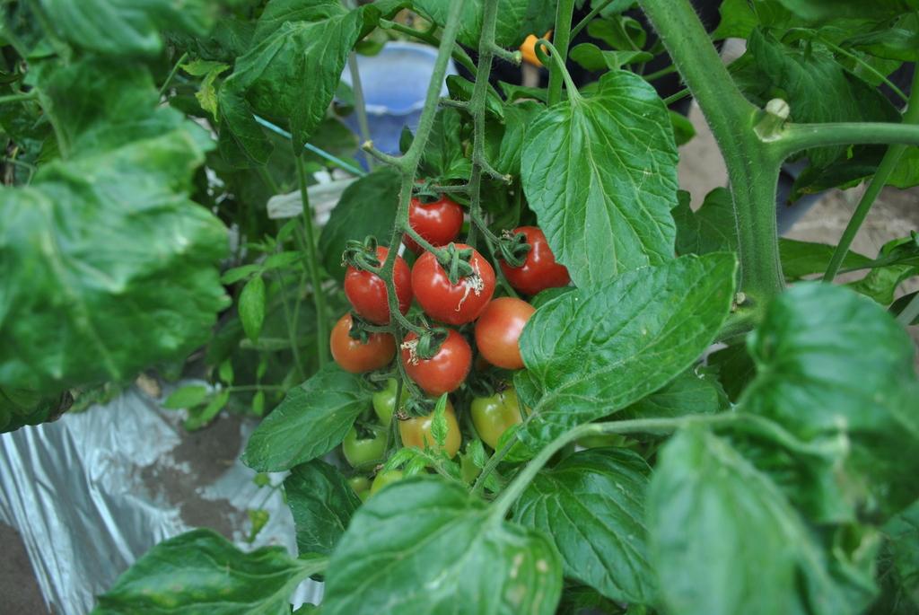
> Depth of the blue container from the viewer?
37.0 inches
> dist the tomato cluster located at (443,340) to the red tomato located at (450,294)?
1.1 inches
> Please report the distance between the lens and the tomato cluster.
14.8 inches
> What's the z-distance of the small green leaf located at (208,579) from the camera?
12.2 inches
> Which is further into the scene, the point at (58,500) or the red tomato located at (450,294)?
the point at (58,500)
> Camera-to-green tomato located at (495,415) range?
15.8 inches
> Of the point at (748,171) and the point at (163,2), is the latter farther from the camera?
no
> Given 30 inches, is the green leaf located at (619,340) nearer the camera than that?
yes
